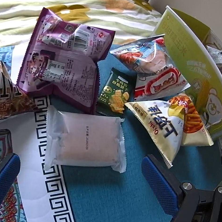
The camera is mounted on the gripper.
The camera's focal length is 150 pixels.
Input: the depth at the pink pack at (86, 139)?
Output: I'd say 16.4 cm.
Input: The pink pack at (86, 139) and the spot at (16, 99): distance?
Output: Approximately 9.8 cm.
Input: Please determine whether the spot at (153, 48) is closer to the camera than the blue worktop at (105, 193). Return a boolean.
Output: False
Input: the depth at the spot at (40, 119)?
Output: 18.5 cm.
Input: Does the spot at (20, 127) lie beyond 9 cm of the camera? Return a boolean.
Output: True
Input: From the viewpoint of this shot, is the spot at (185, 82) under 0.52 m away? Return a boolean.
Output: True
